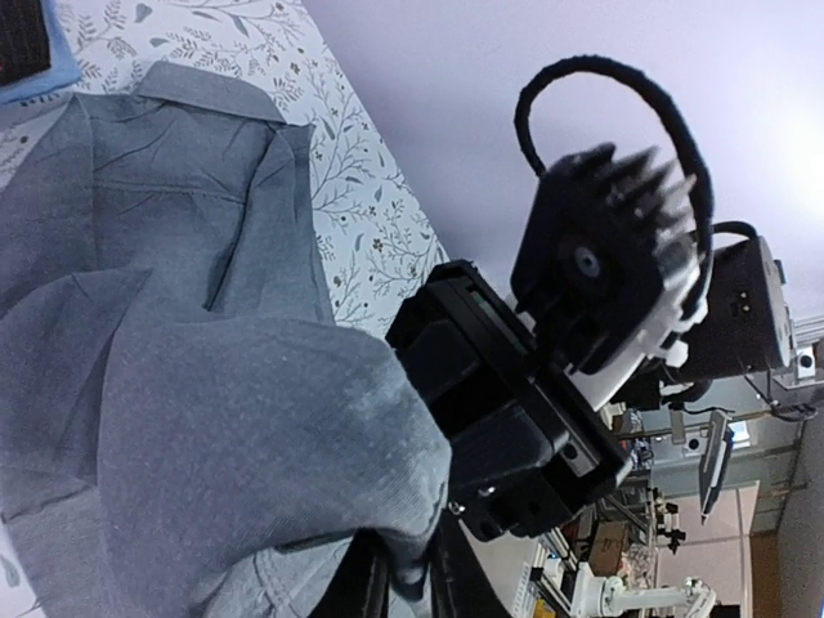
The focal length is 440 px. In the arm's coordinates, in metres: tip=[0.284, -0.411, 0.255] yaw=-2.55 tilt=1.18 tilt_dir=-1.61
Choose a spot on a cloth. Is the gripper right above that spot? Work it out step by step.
Cloth: at (61, 74)
Where the gripper would land: (101, 467)
Gap right in the picture ~ -0.120 m
Gap up in the picture ~ 0.245 m
Picture right, in the arm's axes = (cos(yaw), sin(yaw)) = (cos(-2.55), sin(-2.55)) = (-0.830, -0.558)
Picture up, in the arm's axes = (-sin(yaw), cos(yaw)) = (0.558, -0.830)
Move = gap right * picture right + gap up * picture up = -0.120 * (-0.830, -0.558) + 0.245 * (0.558, -0.830) = (0.236, -0.136) m
New position = tip + move = (0.284, -0.411) + (0.236, -0.136) = (0.520, -0.547) m
Distance to move = sqrt(0.236**2 + (-0.136)**2) = 0.272 m
Lined up (within 0.02 m)? 0.272 >= 0.02, so no
